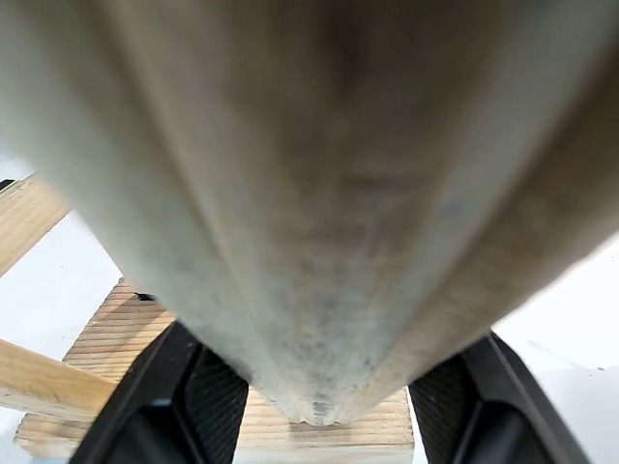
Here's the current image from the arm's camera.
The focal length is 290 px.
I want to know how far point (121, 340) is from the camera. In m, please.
0.168 m
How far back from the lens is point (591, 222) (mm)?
40 mm
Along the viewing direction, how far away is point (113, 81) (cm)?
3.1 cm
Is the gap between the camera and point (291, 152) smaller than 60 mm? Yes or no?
yes
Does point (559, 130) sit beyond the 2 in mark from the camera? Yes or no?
no
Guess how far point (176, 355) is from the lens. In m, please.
0.061 m
